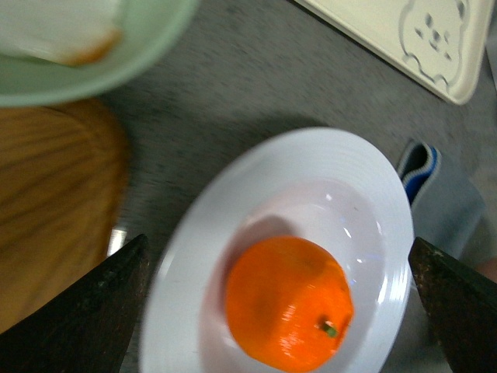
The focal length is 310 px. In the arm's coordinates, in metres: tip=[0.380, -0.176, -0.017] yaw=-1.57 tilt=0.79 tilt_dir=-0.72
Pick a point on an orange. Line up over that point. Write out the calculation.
Orange: at (289, 304)
Going straight down, the gripper lands at: (207, 240)
Offset right in the image ≈ 0.034 m
Offset up in the image ≈ -0.029 m
Image right, in the arm's axes = (cos(yaw), sin(yaw)) = (cos(-1.57), sin(-1.57)) = (0.001, -1.000)
Image up, in the arm's axes = (-sin(yaw), cos(yaw)) = (1.000, 0.001)
Move = offset right × image right + offset up × image up = 0.034 × (0.001, -1.000) + (-0.029) × (1.000, 0.001) = (-0.029, -0.034) m
Target = tip + move = (0.380, -0.176) + (-0.029, -0.034) = (0.351, -0.210) m
Distance to move = √((-0.029)² + (-0.034)²) = 0.045 m
Lined up before the move (within 0.02 m)? 0.045 ≥ 0.02, so no
